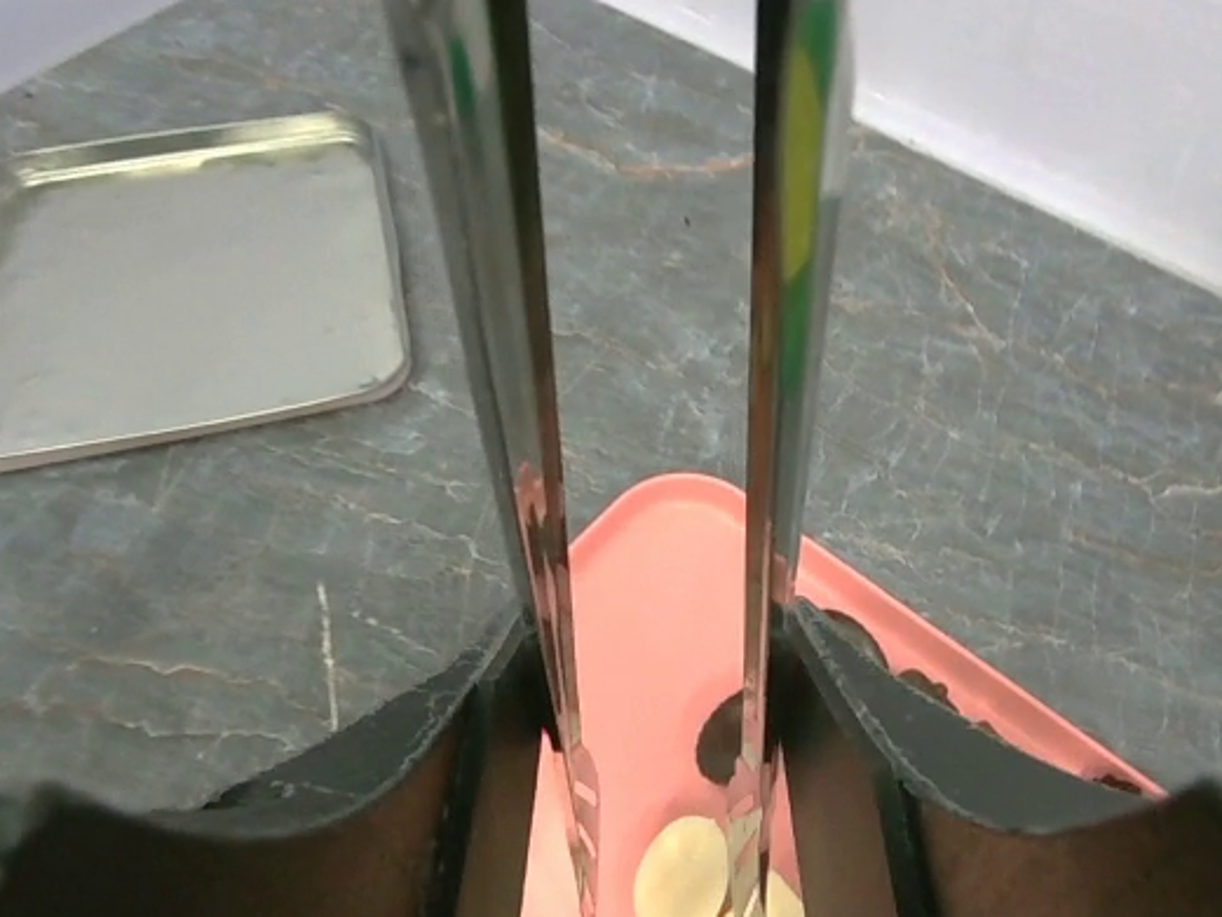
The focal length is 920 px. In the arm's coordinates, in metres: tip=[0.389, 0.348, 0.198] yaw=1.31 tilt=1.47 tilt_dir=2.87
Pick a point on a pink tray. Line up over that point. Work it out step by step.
Pink tray: pixel (660, 561)
Where the gripper would land: (636, 866)
Offset right in the image ~ 0.007 m
Offset up in the image ~ 0.110 m
Image right, in the arm's axes = (cos(yaw), sin(yaw)) = (cos(1.31), sin(1.31)) = (0.258, 0.966)
Image up, in the arm's axes = (-sin(yaw), cos(yaw)) = (-0.966, 0.258)
Move = offset right * image right + offset up * image up = 0.007 * (0.258, 0.966) + 0.110 * (-0.966, 0.258) = (-0.104, 0.035) m
Goal = tip + move = (0.389, 0.348) + (-0.104, 0.035) = (0.285, 0.383) m
Length of the move = sqrt((-0.104)**2 + 0.035**2) = 0.110 m
Already lined up (within 0.02 m)? 0.110 >= 0.02, so no
